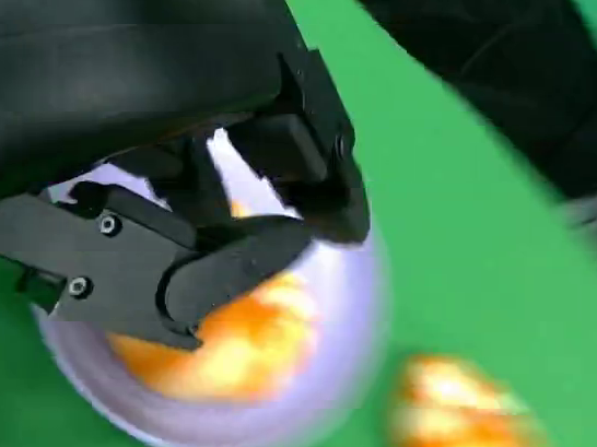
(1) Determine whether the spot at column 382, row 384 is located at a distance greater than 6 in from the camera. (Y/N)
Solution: Y
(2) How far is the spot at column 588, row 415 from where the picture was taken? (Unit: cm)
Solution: 39.5 cm
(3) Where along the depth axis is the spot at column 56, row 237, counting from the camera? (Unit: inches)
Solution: 3.5 in
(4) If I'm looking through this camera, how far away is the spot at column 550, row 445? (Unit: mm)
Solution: 351 mm
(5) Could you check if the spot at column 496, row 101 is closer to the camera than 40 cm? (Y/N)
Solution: N
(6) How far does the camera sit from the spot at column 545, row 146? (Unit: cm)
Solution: 77.1 cm
